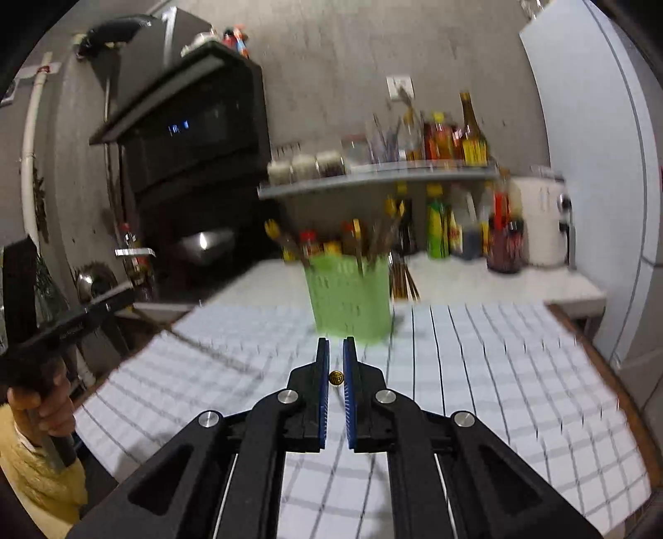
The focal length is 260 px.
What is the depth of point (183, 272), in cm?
85.8
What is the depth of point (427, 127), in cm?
67.7
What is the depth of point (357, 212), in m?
0.891
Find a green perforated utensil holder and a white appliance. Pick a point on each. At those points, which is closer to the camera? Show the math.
Green perforated utensil holder: at (351, 304), depth ≈ 41.6 cm
White appliance: at (546, 240), depth ≈ 55.9 cm
Depths: 41.6 < 55.9
Closer: green perforated utensil holder
